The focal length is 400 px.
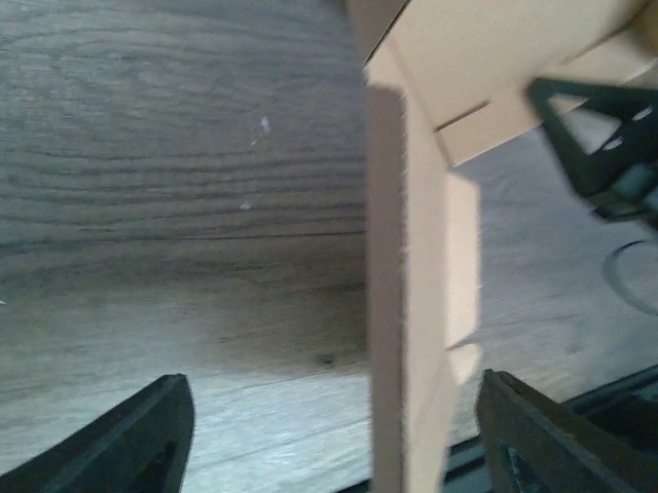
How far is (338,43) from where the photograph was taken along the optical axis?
0.331m

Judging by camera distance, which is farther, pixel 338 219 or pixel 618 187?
pixel 338 219

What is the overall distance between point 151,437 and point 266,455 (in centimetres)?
21.1

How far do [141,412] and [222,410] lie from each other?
19.4 cm

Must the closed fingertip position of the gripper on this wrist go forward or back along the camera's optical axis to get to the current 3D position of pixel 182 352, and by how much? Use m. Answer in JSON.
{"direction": "forward", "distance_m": 0.148}

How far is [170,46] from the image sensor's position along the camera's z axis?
0.268m

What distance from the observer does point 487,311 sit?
36.0cm

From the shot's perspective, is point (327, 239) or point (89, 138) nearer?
point (89, 138)

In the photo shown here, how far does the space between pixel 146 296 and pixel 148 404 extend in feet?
0.599

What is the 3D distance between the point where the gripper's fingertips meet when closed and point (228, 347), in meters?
0.177

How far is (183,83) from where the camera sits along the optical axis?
268 millimetres

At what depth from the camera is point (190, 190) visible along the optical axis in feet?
0.853

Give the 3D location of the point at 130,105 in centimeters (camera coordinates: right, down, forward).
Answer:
(-12.8, -9.1, 25.1)

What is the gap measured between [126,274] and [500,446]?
22.2cm

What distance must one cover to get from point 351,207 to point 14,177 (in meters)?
0.211

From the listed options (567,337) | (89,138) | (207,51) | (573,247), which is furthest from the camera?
(573,247)

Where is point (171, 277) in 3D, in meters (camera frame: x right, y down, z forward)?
(-0.100, 0.017, 0.247)

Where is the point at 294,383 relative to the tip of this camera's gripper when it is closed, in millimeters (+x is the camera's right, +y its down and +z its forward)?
(-27, 56, 176)

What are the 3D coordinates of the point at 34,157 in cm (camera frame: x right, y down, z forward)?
(-16.8, -5.2, 22.4)

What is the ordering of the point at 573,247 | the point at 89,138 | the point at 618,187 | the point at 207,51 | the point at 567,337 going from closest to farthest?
the point at 618,187 → the point at 89,138 → the point at 207,51 → the point at 567,337 → the point at 573,247

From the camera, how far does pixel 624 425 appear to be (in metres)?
0.395

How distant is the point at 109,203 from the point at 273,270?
0.356 ft

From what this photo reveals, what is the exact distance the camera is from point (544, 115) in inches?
9.97

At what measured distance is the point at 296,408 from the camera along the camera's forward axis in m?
0.270

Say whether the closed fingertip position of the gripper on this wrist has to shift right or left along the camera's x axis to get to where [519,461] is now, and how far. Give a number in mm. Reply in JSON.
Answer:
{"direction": "right", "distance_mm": 34}

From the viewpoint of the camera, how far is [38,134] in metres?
0.227

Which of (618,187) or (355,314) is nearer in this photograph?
(618,187)
